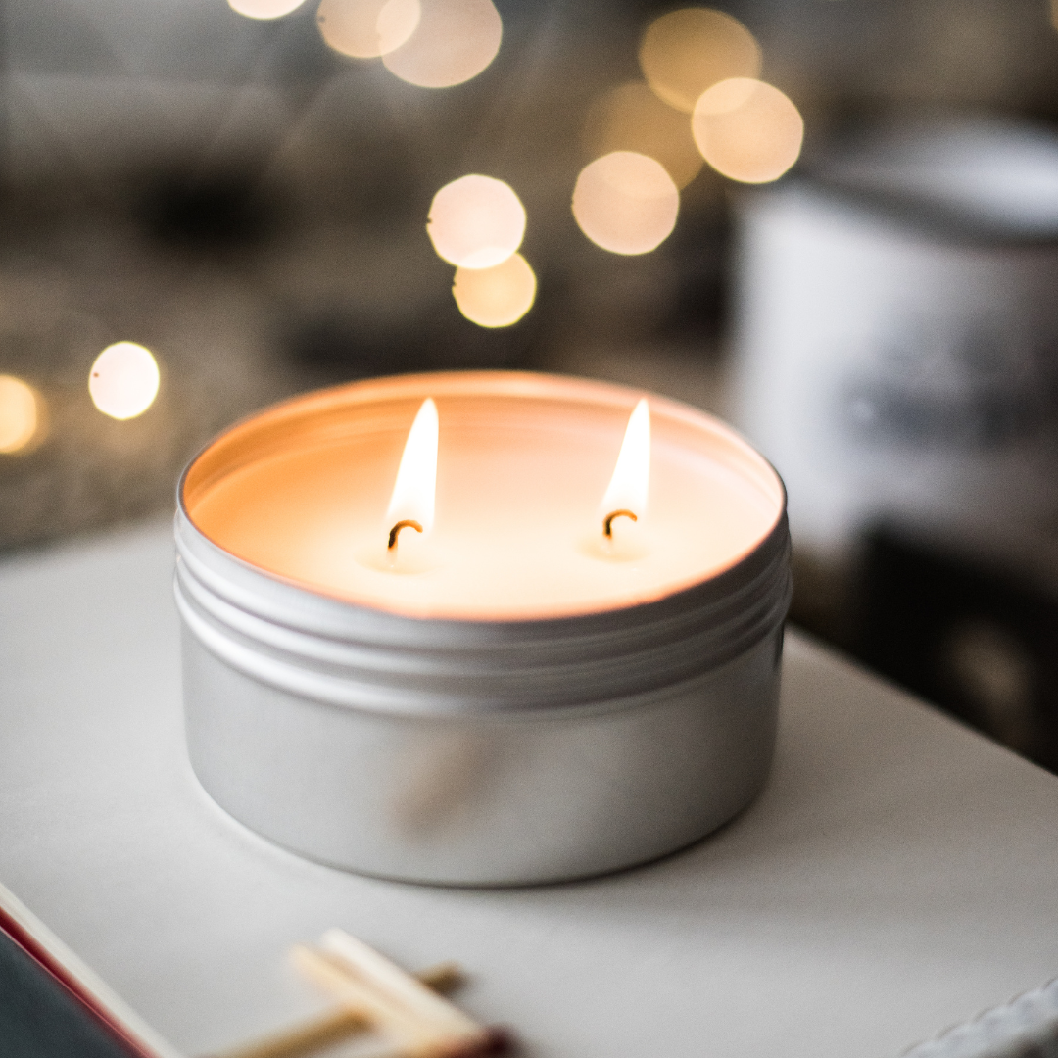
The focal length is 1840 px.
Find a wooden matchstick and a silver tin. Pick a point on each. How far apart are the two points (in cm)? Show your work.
Wooden matchstick: at (400, 986), depth ≈ 24.9 cm
Silver tin: at (480, 719), depth ≈ 25.4 cm
Offset across the image ≈ 3.7 cm
Depth offset = 25.4 − 24.9 = 0.5 cm
Straight-line distance = √(offset across the image² + depth offset²) = √(3.7² + 0.5²) = 3.7 cm
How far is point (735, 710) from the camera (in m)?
0.274
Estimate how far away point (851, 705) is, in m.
0.326
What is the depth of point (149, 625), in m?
0.342
